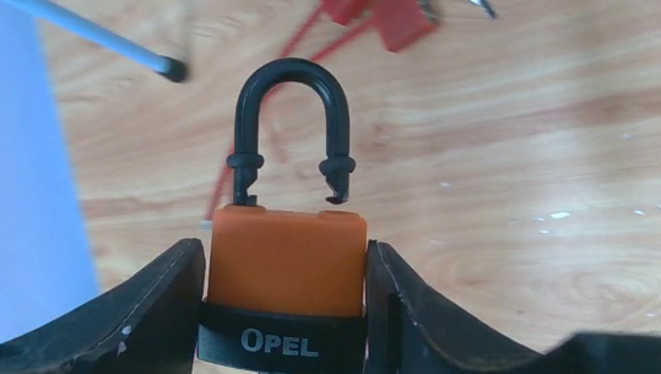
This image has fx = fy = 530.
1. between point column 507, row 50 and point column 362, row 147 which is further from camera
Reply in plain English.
It would be point column 362, row 147.
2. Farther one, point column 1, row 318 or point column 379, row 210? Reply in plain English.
Point column 1, row 318 is more distant.
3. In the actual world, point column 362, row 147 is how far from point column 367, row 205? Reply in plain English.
Somewhere around 4.1 cm.
